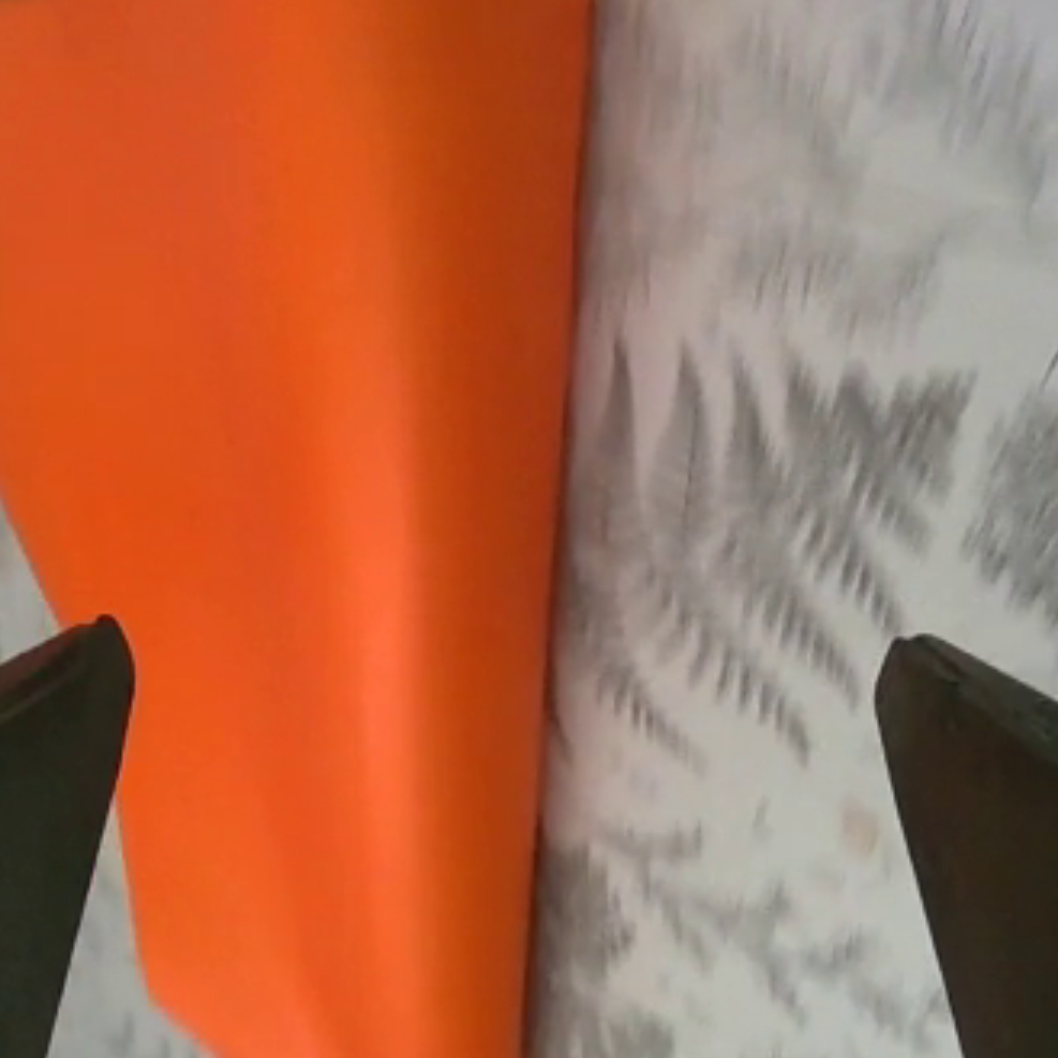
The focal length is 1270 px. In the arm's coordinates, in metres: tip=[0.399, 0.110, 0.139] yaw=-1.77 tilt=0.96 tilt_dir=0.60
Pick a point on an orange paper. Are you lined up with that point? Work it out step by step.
Orange paper: at (220, 191)
Going straight down, the gripper lands at: (981, 482)
Offset right in the image: about -0.168 m
Offset up in the image: about 0.050 m
Image right, in the arm's axes = (cos(yaw), sin(yaw)) = (cos(-1.77), sin(-1.77)) = (-0.198, -0.980)
Image up, in the arm's axes = (-sin(yaw), cos(yaw)) = (0.980, -0.198)
Move = offset right * image right + offset up * image up = -0.168 * (-0.198, -0.980) + 0.050 * (0.980, -0.198) = (0.082, 0.155) m
New position = tip + move = (0.399, 0.110) + (0.082, 0.155) = (0.481, 0.265) m
Length of the move = sqrt(0.082^2 + 0.155^2) = 0.175 m
Lined up (within 0.02 m)? 0.175 >= 0.02, so no
